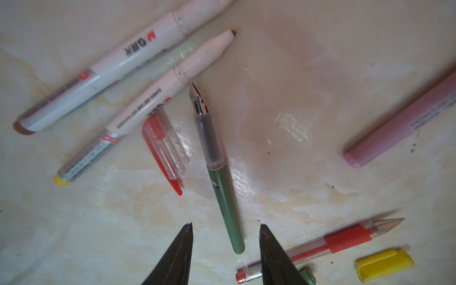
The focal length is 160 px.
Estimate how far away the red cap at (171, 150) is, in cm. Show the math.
Physical size ≈ 1.7 cm
Edges: (155, 159), (182, 145)
Apparent size = √((182 − 155)² + (159 − 145)²) = 30 px
Distance from the camera = focal length × physical size / apparent size = 160 × 1.7 / 30 = 9.1 cm
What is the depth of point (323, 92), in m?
0.083
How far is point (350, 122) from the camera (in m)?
0.090
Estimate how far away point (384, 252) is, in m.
0.136
